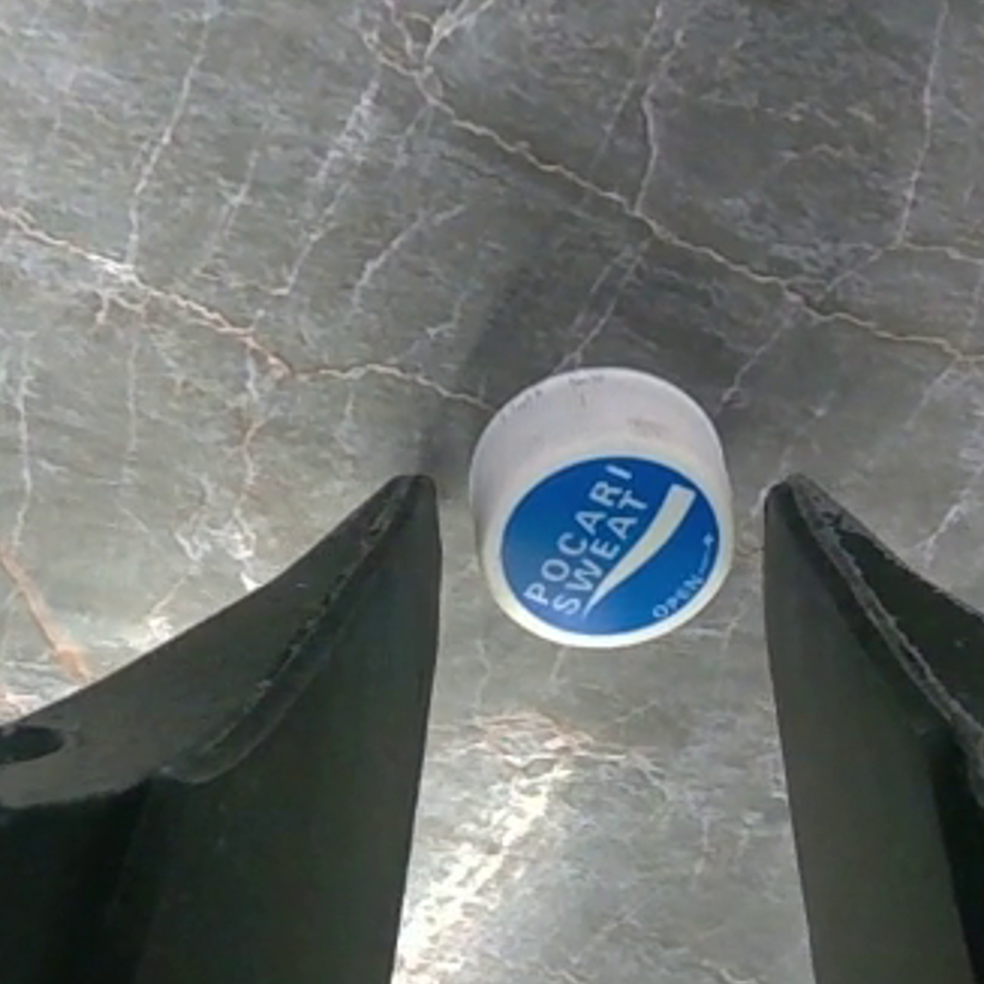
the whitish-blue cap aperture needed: 1.1 in
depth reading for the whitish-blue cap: 5.6 in
